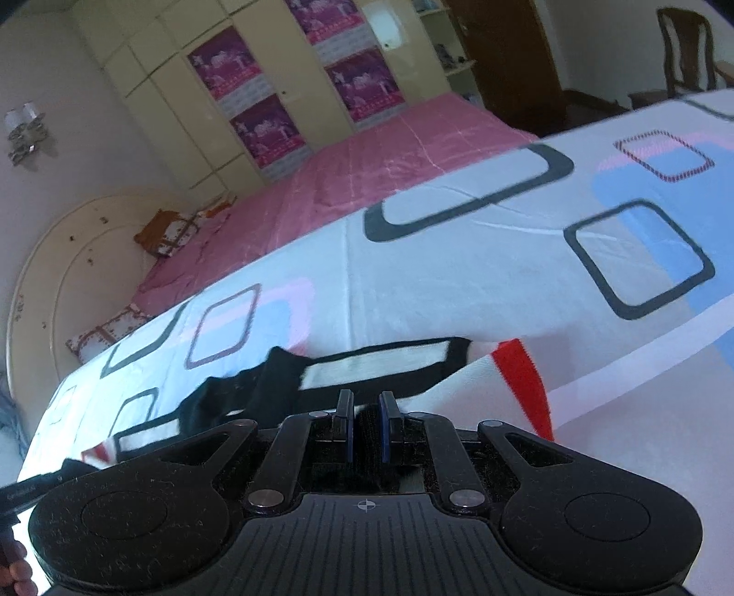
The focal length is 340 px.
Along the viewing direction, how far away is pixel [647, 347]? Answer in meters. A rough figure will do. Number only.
0.16
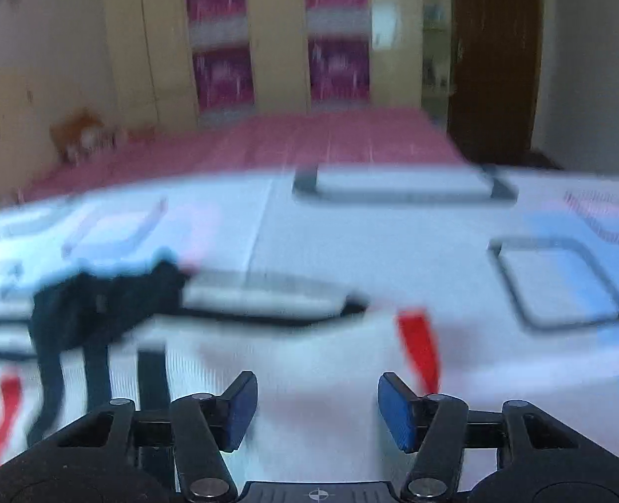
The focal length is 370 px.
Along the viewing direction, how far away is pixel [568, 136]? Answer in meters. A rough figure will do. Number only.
2.33
